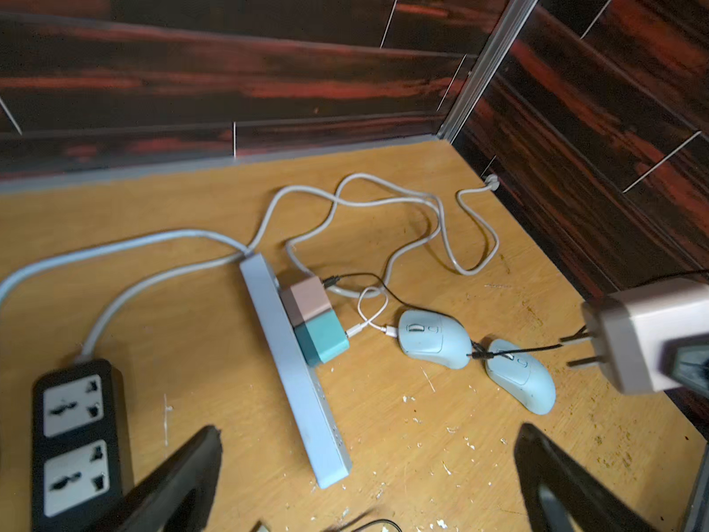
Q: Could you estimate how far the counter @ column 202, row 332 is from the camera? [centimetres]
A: Approximately 31.6 centimetres
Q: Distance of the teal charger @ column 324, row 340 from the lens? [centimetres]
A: Approximately 29.3 centimetres
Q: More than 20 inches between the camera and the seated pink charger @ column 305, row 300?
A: No
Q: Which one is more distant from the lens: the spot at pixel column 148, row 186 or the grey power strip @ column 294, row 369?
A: The spot at pixel column 148, row 186
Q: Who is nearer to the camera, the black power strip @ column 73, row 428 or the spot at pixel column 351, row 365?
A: The black power strip @ column 73, row 428
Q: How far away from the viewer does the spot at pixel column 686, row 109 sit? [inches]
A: Approximately 16.2 inches
